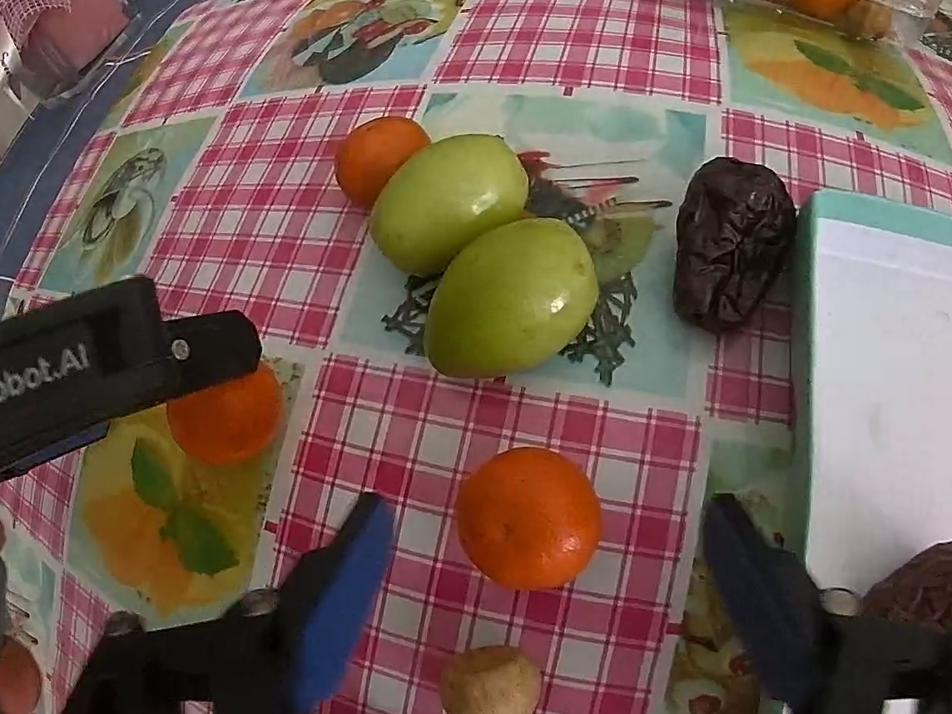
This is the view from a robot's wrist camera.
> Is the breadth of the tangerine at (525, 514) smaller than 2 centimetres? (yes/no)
No
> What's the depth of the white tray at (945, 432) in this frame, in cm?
13.0 centimetres
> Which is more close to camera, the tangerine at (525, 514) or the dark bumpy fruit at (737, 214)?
The tangerine
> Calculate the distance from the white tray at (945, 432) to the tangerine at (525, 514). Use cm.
13.9 centimetres
